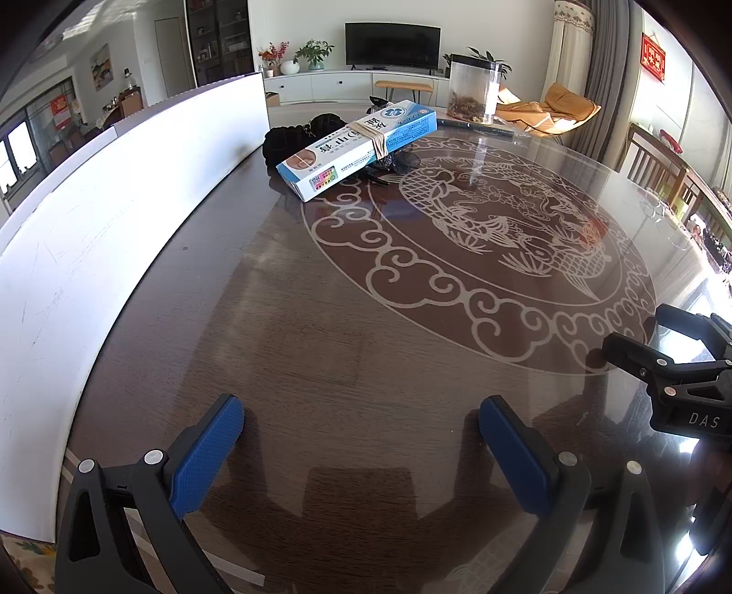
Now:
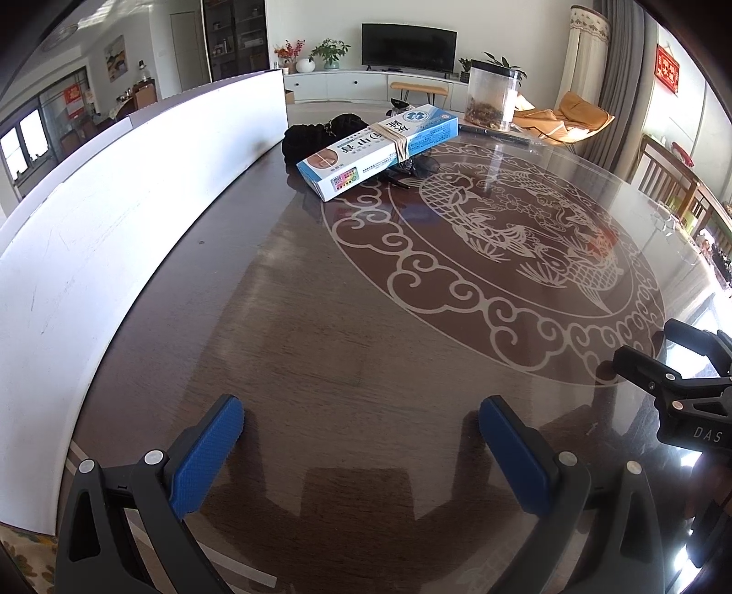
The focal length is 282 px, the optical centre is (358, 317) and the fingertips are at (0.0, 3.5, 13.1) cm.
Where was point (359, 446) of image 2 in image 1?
[340, 443]
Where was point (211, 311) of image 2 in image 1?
[194, 316]
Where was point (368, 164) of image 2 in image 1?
[346, 162]
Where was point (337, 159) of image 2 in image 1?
[315, 159]
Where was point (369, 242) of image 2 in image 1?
[348, 240]
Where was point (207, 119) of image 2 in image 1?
[188, 126]
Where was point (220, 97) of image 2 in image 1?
[202, 102]
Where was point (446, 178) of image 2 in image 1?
[427, 173]
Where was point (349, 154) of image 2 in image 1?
[327, 154]
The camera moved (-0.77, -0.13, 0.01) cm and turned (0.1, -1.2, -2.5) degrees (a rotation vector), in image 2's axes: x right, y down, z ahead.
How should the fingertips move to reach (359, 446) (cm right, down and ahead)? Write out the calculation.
In image 1: (340, 443)
Lens distortion: small
With the camera's turn undone = (340, 443) rotated by (-0.1, 1.2, 2.5) degrees = (340, 443)
Parallax in x = 340 - 359 = -19 px
Pixels from centre = 340 - 358 = -18 px
Depth = (focal length * move right - pixels from centre * move ahead) / parallax = (282 * (-0.77) - (-18) * 0.01) / (-19) = (-217.14 - (-0.18)) / (-19) = -216.96 / (-19) = 11.4 cm
Right of the camera ≈ 0.0 cm
Down from the camera ≈ 5.6 cm
Offset = (right, down, depth) - fingertips = (0.0, 5.6, 11.4) - (0.0, 3.5, 13.1) = (0.0, 2.1, -1.7) cm
Would the fingertips close on that exact spot? maybe
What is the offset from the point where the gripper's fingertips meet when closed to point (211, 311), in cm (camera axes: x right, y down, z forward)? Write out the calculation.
In image 1: (194, 316)
Lens distortion: too large to triangulate
Depth ≈ 14.6 cm
Right of the camera ≈ -8.4 cm
Down from the camera ≈ -0.3 cm
Offset = (right, down, depth) - fingertips = (-8.4, -0.3, 14.6) - (0.0, 3.5, 13.1) = (-8.4, -3.8, 1.5) cm
Would the fingertips close on that exact spot? no
